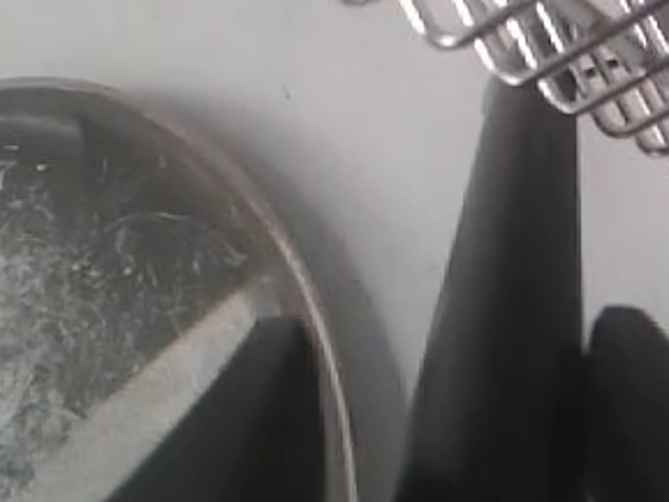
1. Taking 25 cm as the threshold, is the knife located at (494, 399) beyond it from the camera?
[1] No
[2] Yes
[1] No
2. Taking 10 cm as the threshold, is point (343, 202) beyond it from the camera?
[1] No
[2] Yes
[2] Yes
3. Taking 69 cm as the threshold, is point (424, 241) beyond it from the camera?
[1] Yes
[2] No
[2] No
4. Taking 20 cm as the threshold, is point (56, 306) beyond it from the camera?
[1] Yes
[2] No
[1] Yes
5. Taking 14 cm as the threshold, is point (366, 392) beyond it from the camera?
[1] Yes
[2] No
[1] Yes
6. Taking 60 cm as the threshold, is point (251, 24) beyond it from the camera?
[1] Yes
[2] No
[2] No
